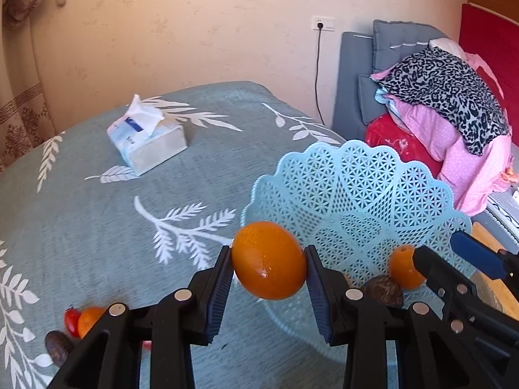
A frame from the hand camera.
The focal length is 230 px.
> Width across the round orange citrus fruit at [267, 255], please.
3.5 cm
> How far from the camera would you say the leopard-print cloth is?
94.6 cm
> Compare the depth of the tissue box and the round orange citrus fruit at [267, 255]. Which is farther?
the tissue box
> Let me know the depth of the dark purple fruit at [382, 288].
15.3 cm
